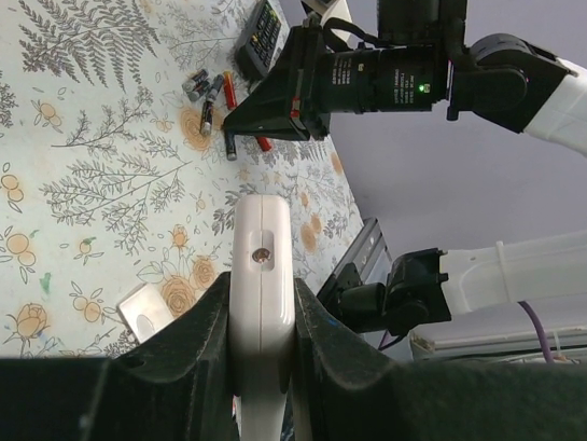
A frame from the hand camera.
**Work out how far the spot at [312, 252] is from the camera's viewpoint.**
About 21.9 inches.

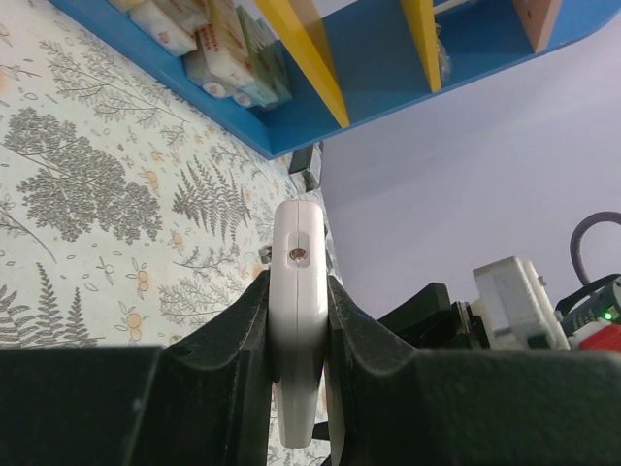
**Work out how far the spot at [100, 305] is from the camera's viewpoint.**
About 9.9 inches.

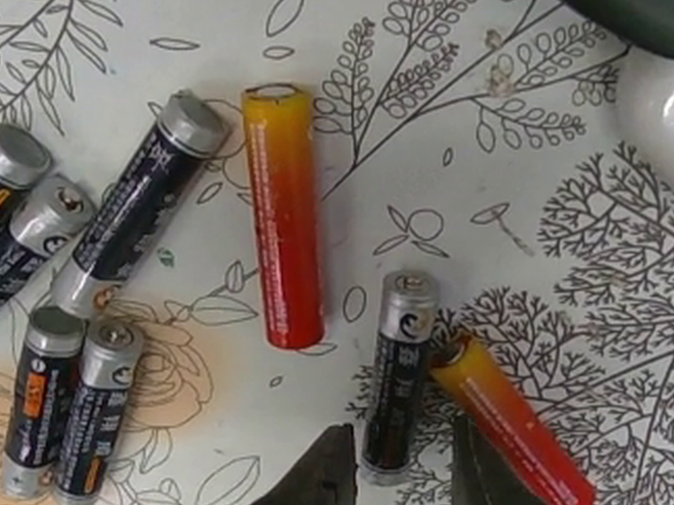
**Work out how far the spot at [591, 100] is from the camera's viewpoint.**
About 4.9 inches.

